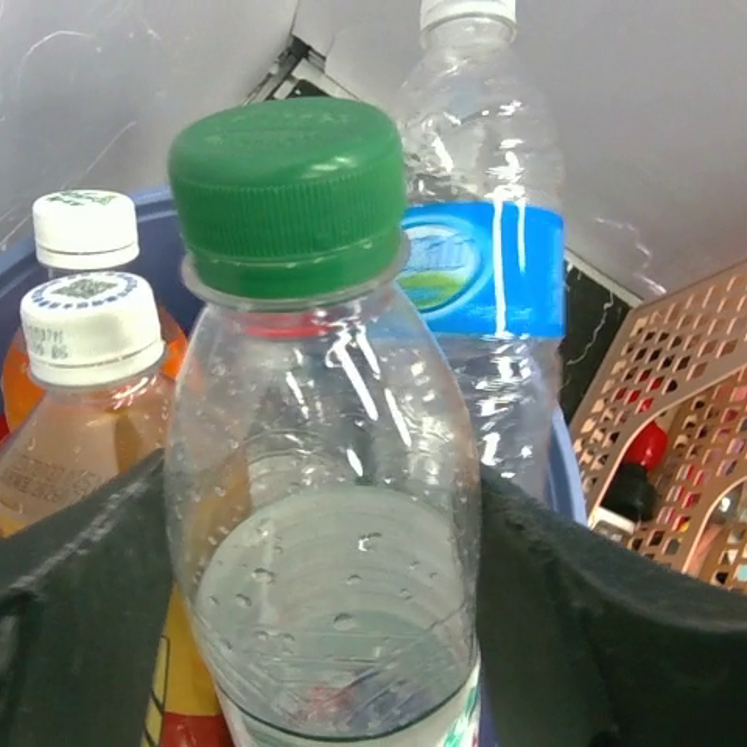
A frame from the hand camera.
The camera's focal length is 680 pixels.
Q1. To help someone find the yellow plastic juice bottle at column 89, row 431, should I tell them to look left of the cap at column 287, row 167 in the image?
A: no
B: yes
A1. B

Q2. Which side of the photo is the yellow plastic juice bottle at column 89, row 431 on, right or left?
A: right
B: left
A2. B

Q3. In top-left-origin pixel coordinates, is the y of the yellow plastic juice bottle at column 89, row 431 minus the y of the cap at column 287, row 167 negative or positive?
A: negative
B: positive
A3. B

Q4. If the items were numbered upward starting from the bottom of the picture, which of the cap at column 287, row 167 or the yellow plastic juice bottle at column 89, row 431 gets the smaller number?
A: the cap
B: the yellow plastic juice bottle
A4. B

